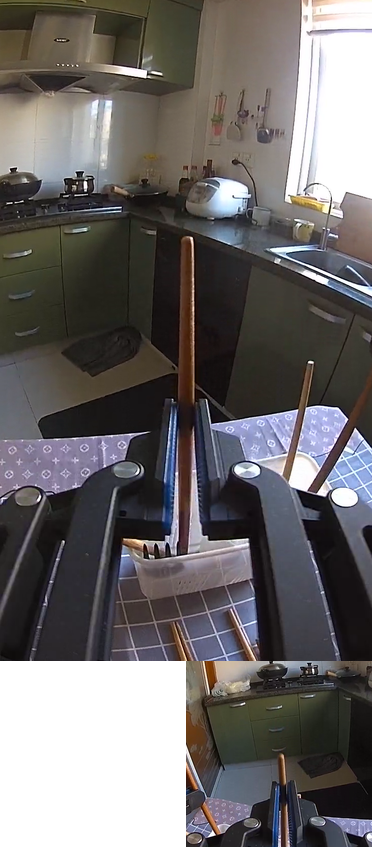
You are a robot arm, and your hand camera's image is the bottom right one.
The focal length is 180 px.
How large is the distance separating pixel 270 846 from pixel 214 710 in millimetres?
1725

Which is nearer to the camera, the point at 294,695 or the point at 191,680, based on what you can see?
the point at 191,680

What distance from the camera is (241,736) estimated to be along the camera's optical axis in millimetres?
1783

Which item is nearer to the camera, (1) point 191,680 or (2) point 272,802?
(2) point 272,802

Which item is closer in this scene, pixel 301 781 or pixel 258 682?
pixel 301 781

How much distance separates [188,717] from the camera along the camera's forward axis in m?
1.28

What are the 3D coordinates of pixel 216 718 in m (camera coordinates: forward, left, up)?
(1.659, 0.606, 0.344)

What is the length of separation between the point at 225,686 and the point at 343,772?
1.49 meters

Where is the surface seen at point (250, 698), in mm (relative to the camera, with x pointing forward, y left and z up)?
(1588, 263, 510)

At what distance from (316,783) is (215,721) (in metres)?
1.14

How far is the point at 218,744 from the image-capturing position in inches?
71.35

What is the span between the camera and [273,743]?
6.071ft

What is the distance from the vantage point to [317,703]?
165.5 centimetres

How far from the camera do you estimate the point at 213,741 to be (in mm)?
1817

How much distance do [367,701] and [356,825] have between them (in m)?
0.97

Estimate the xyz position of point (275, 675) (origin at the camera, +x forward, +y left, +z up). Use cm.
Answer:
(167.3, 3.7, 78.5)

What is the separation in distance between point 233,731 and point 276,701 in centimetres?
52.1

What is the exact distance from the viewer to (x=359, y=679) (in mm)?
1656

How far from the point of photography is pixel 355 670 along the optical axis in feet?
5.65

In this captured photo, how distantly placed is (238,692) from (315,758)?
1.09 metres

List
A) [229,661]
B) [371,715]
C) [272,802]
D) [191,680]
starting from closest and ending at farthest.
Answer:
[272,802] → [371,715] → [191,680] → [229,661]

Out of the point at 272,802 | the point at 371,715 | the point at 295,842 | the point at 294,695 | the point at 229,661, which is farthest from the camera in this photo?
the point at 229,661

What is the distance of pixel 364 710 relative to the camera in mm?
1174
